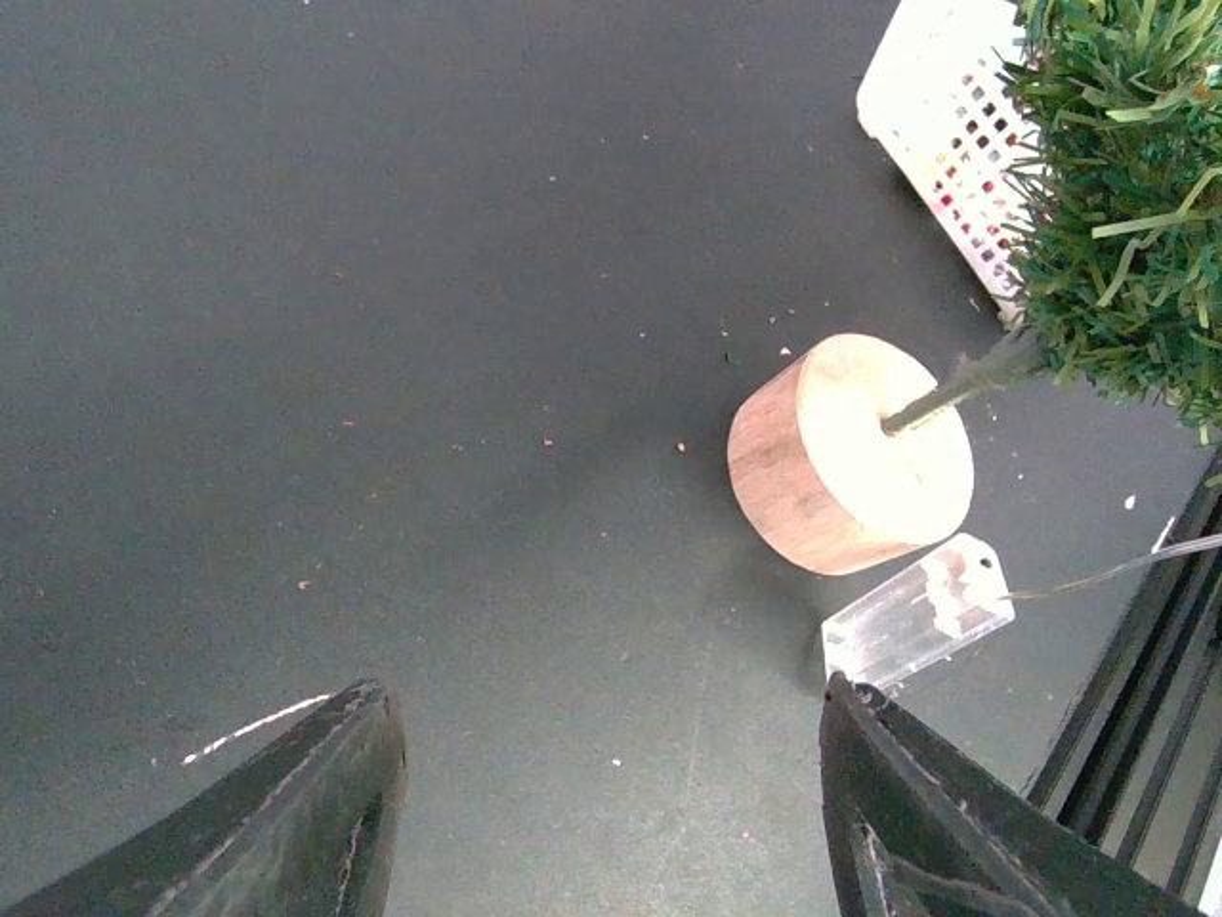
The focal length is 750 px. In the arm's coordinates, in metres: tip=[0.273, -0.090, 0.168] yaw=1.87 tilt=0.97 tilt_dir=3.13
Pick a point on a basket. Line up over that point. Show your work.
Basket: pixel (936, 106)
Where the gripper would land: (404, 785)
Offset right in the image: about 0.241 m
Offset up in the image: about 0.361 m
Image right, in the arm's axes = (cos(yaw), sin(yaw)) = (cos(1.87), sin(1.87)) = (-0.295, 0.956)
Image up, in the arm's axes = (-sin(yaw), cos(yaw)) = (-0.956, -0.295)
Move = offset right * image right + offset up * image up = 0.241 * (-0.295, 0.956) + 0.361 * (-0.956, -0.295) = (-0.416, 0.124) m
Goal = tip + move = (0.273, -0.090) + (-0.416, 0.124) = (-0.143, 0.034) m
Length of the move = sqrt((-0.416)^2 + 0.124^2) = 0.434 m
Lined up already (within 0.02 m)? 0.434 >= 0.02, so no
